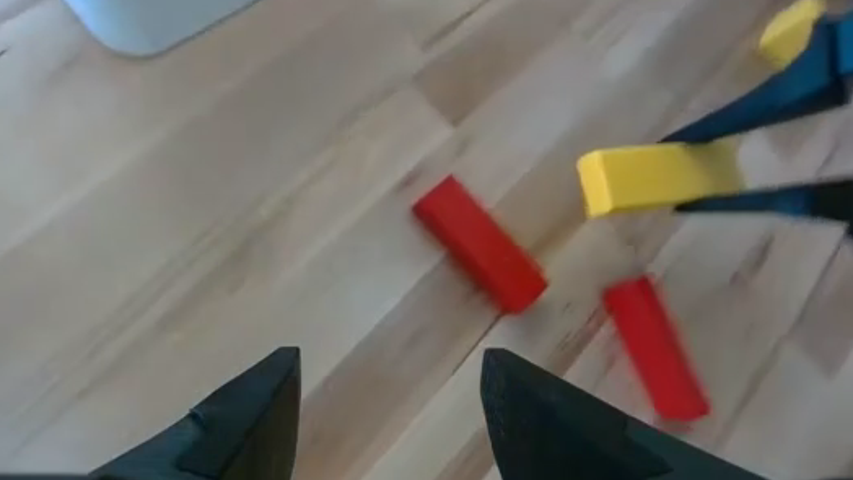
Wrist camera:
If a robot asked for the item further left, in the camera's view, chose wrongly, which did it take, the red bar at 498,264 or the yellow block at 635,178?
The yellow block.
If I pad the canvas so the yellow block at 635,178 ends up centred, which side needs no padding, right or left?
Left.
